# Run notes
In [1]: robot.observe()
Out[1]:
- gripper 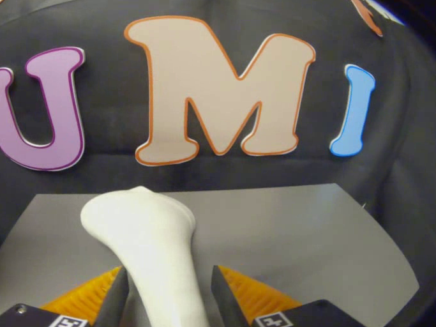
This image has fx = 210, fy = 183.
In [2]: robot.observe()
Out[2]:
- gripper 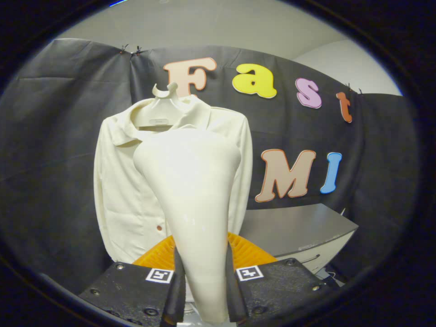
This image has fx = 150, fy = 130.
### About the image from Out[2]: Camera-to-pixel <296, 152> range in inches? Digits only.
27.9

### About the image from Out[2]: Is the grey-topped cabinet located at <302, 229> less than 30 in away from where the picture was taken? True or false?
true

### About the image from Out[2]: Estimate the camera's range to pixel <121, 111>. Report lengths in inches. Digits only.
21.2

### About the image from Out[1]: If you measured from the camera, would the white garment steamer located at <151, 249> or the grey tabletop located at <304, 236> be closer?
white garment steamer

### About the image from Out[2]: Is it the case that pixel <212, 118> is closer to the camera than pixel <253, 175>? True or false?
true

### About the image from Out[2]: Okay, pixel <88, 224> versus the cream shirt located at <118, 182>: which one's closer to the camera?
cream shirt located at <118, 182>

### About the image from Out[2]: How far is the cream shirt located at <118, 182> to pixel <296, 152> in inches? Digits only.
30.9

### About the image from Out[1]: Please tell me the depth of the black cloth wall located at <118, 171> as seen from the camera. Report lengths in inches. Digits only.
15.8

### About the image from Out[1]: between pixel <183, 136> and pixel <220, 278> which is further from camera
pixel <183, 136>

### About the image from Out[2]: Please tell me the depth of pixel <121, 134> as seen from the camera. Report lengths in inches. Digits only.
11.4

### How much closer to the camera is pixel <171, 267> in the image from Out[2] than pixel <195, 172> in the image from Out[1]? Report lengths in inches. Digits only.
14.5

